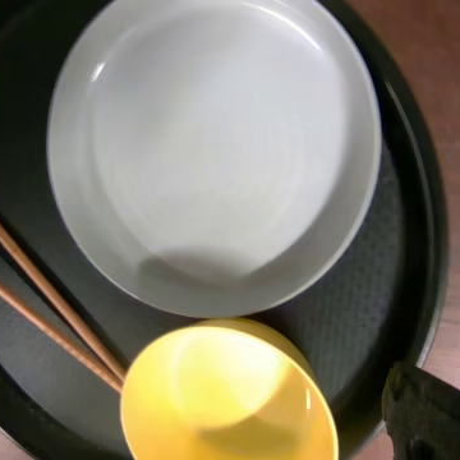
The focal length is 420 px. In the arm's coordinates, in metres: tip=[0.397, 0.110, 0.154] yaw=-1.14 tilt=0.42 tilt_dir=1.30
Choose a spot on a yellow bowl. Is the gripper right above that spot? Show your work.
Yellow bowl: at (224, 401)
Where the gripper would land: (273, 248)
Gap right in the image ≈ -0.027 m
Gap up in the image ≈ -0.104 m
Image right, in the arm's axes = (cos(yaw), sin(yaw)) = (cos(-1.14), sin(-1.14)) = (0.418, -0.909)
Image up, in the arm's axes = (-sin(yaw), cos(yaw)) = (0.909, 0.418)
Move = gap right × image right + gap up × image up = -0.027 × (0.418, -0.909) + (-0.104) × (0.909, 0.418) = (-0.106, -0.019) m
New position = tip + move = (0.397, 0.110) + (-0.106, -0.019) = (0.291, 0.091) m
Distance to move = √((-0.106)² + (-0.019)²) = 0.108 m
Lined up (within 0.02 m)? 0.108 ≥ 0.02, so no
